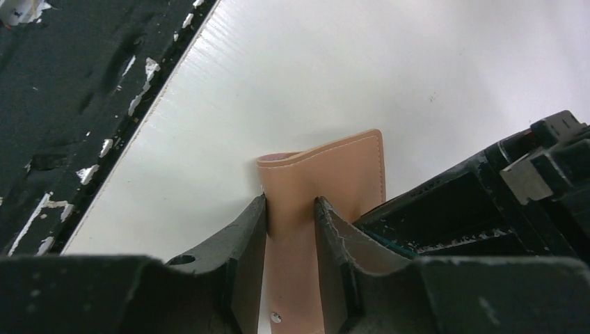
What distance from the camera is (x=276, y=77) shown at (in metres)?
0.149

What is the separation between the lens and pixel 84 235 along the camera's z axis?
124 mm

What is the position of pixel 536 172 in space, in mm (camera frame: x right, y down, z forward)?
(55, 1, 67)

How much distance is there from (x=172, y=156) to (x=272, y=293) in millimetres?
86

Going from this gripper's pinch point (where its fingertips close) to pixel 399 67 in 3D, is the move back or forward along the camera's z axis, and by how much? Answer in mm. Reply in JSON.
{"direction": "forward", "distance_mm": 36}

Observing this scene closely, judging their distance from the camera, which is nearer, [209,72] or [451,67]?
[209,72]

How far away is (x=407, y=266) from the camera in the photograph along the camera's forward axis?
38 millimetres

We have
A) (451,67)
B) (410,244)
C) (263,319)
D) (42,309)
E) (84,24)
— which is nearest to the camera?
(42,309)

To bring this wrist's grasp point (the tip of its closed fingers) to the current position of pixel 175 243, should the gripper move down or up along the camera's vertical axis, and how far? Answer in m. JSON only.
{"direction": "down", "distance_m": 0.019}

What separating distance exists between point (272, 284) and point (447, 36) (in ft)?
0.629

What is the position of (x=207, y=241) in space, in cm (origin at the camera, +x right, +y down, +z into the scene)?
(-2.6, 2.2, 9.0)

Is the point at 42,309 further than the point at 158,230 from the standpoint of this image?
No

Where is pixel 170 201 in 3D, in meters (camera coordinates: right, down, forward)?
(-0.056, 0.015, 0.137)

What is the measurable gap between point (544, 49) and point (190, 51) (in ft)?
0.976

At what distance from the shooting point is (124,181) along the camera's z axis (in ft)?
0.416

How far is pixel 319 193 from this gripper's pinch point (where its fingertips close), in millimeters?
16

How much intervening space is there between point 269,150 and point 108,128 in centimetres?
7.2

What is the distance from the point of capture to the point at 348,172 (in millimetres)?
165

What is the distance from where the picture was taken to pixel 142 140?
0.127 metres

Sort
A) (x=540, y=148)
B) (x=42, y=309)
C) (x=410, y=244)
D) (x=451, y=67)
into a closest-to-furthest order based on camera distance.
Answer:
(x=42, y=309)
(x=540, y=148)
(x=410, y=244)
(x=451, y=67)

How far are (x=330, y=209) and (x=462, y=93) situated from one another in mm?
162

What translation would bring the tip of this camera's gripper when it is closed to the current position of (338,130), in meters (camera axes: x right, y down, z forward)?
(0.027, -0.038, 0.024)

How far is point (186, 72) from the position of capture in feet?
0.425

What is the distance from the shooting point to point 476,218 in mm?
101

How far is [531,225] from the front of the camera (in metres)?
0.083

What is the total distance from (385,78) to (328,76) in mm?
42

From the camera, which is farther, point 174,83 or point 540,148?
point 174,83
